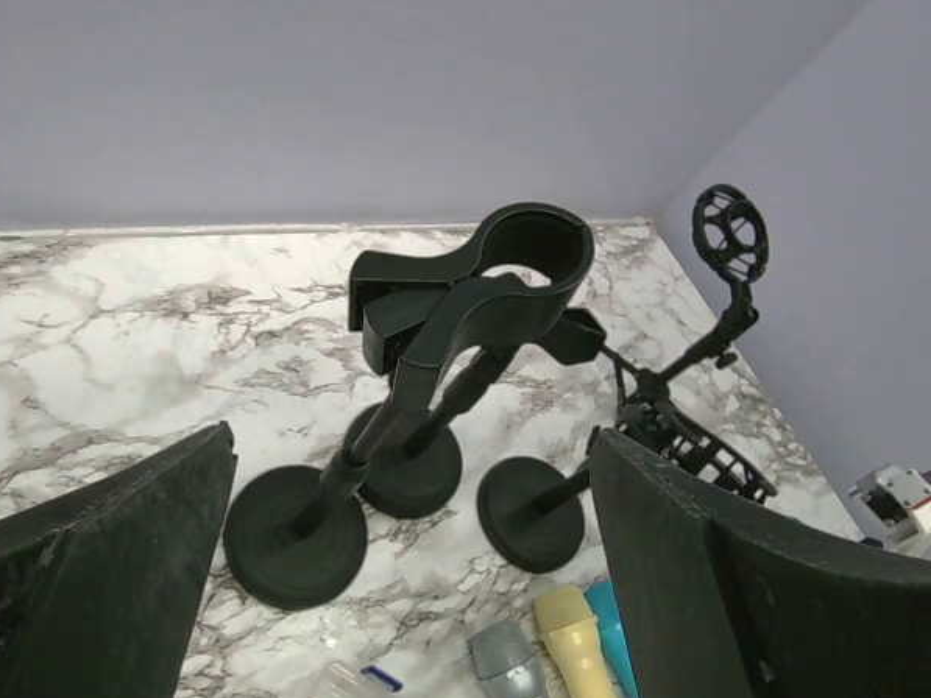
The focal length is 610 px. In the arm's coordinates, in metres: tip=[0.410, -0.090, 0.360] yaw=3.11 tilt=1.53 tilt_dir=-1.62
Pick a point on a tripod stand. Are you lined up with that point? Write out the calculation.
Tripod stand: pixel (530, 513)
Going straight down, the gripper lands at: (211, 681)
Gap right in the image ≈ 0.245 m
Gap up in the image ≈ 0.153 m
Image right, in the arm's axes = (cos(yaw), sin(yaw)) = (cos(3.11), sin(3.11)) = (-1.000, 0.032)
Image up, in the arm's axes = (-sin(yaw), cos(yaw)) = (-0.032, -1.000)
Move = gap right × image right + gap up × image up = 0.245 × (-1.000, 0.032) + 0.153 × (-0.032, -1.000) = (-0.250, -0.145) m
Target = tip + move = (0.410, -0.090) + (-0.250, -0.145) = (0.160, -0.235) m
Distance to move = √((-0.250)² + (-0.145)²) = 0.289 m
Lined up (within 0.02 m)? 0.289 ≥ 0.02, so no
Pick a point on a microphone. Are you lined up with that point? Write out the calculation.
Microphone: pixel (506, 661)
Going straight down, the gripper lands at: (211, 681)
Gap right in the image ≈ 0.198 m
Gap up in the image ≈ 0.021 m
Image right, in the arm's axes = (cos(yaw), sin(yaw)) = (cos(3.11), sin(3.11)) = (-1.000, 0.032)
Image up, in the arm's axes = (-sin(yaw), cos(yaw)) = (-0.032, -1.000)
Move = gap right × image right + gap up × image up = 0.198 × (-1.000, 0.032) + 0.021 × (-0.032, -1.000) = (-0.199, -0.015) m
Target = tip + move = (0.410, -0.090) + (-0.199, -0.015) = (0.211, -0.105) m
Distance to move = √((-0.199)² + (-0.015)²) = 0.200 m
Lined up (within 0.02 m)? 0.200 ≥ 0.02, so no
